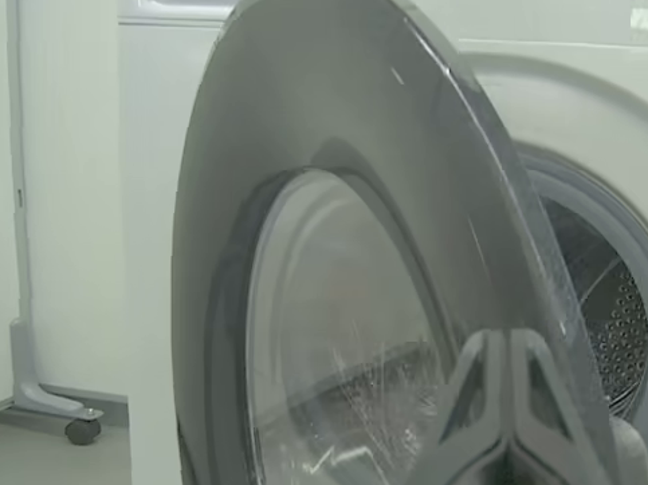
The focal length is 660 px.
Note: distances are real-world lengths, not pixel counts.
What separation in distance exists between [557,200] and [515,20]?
0.428ft

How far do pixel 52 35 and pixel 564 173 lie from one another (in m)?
1.12

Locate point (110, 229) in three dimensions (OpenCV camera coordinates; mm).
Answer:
(-384, -22, 1367)

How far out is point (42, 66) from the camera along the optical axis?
1.35 m

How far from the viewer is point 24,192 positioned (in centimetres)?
140.7

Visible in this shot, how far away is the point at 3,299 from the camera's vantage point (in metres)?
1.40

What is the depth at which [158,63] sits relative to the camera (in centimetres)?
54.9

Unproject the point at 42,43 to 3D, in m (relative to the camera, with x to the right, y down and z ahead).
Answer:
(-0.489, -0.355, 1.337)

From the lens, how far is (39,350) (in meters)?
1.47

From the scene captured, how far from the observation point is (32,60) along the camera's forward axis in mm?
1350

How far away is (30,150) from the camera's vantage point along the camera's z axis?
1387 mm

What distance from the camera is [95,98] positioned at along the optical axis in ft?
4.35

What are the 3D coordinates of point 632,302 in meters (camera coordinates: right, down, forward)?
(0.226, 0.045, 0.459)

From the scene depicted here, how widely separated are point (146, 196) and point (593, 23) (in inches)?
14.26

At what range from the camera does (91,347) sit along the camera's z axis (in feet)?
4.70
